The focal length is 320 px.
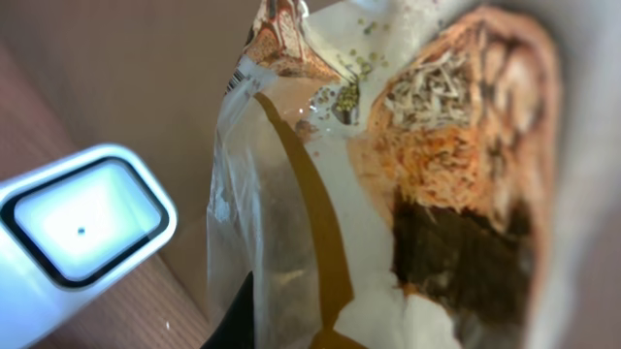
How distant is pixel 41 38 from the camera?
313 mm

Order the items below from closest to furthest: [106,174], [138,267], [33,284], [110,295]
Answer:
[33,284], [106,174], [110,295], [138,267]

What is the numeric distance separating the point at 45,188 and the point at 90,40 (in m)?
0.175

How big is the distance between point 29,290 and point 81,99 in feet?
0.693

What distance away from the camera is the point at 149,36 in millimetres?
282

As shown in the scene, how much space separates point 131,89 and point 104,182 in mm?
119

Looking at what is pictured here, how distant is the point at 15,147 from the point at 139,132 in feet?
0.312

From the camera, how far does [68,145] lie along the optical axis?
302 mm

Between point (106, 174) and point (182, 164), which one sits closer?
point (106, 174)

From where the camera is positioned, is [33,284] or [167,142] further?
[167,142]

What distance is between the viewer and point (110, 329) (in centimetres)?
25.4

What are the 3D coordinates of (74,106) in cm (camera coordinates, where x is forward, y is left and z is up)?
(32.4, 24.3, 7.0)

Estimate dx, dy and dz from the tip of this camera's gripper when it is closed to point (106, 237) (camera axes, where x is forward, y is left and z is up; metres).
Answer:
(0.119, 0.138, -0.009)

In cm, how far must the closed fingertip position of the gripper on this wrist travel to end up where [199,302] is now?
28.7

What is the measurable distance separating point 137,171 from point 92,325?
128 mm

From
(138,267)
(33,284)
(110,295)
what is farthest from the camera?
(138,267)

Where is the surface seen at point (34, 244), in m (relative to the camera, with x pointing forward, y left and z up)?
(0.186, 0.163, -0.043)

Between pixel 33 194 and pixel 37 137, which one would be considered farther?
pixel 37 137

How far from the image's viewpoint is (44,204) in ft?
0.644

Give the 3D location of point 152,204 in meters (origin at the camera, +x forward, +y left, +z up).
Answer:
(0.242, 0.120, -0.024)

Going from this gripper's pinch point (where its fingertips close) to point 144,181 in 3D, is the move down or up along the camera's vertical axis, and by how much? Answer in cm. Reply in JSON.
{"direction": "up", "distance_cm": 2.8}

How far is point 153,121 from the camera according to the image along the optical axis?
30.4 cm

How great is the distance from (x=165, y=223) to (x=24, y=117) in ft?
0.574

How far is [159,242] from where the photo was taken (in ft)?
0.782

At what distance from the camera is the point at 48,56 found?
31.7 cm

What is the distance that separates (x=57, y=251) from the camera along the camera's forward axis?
19.2 centimetres
